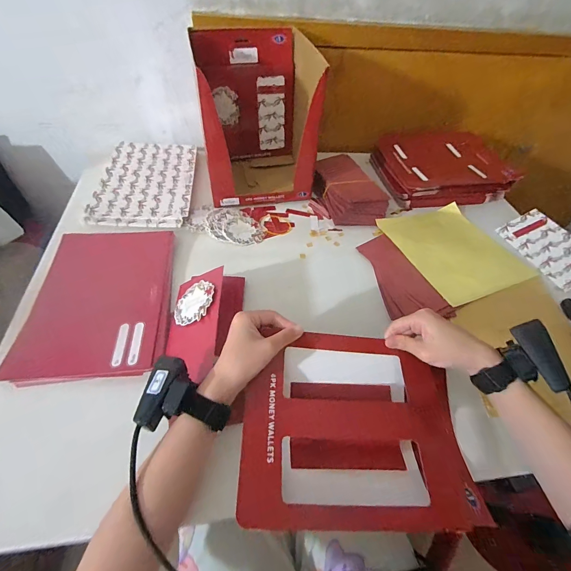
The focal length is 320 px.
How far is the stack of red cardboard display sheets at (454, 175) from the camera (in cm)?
73.3
